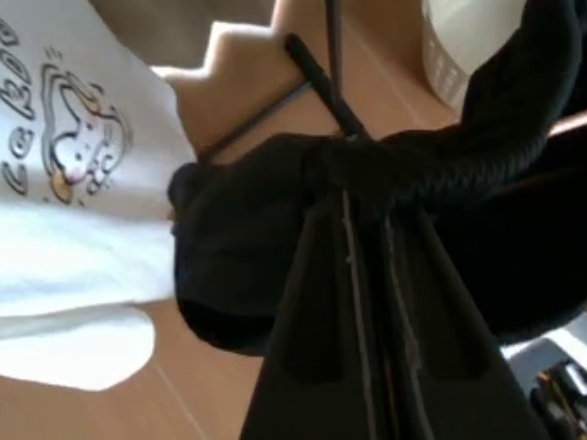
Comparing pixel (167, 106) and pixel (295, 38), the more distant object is pixel (295, 38).
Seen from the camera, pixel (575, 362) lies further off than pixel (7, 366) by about 0.59 meters.
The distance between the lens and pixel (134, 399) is 1.40 meters.
